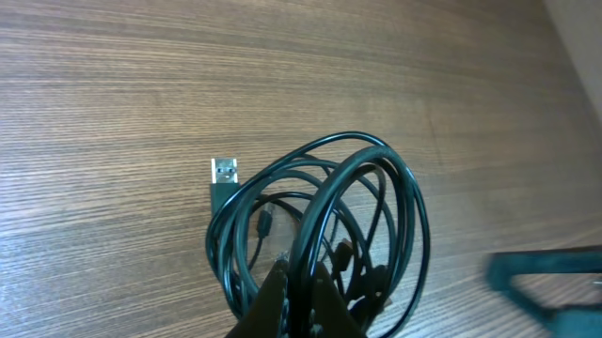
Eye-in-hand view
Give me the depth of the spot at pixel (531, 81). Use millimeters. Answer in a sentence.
The camera sees the spot at pixel (531, 81) at a depth of 531 millimeters.

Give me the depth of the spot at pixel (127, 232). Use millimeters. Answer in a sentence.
The camera sees the spot at pixel (127, 232) at a depth of 215 millimeters.

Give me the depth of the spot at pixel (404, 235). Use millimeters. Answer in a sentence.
The camera sees the spot at pixel (404, 235) at a depth of 140 millimeters.

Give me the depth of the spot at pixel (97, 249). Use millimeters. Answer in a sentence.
The camera sees the spot at pixel (97, 249) at a depth of 205 millimeters.

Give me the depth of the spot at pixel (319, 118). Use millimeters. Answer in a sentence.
The camera sees the spot at pixel (319, 118) at a depth of 314 millimeters.

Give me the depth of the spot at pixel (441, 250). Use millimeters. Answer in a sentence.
The camera sees the spot at pixel (441, 250) at a depth of 331 millimeters.

